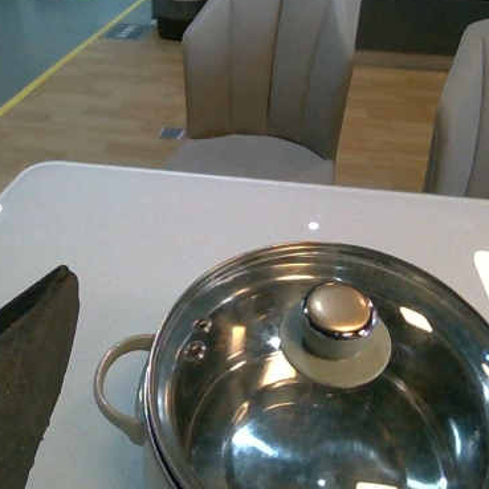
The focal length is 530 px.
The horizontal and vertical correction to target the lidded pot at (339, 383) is 5 cm to the right and 20 cm down.
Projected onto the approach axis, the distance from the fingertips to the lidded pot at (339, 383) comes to 14 cm.
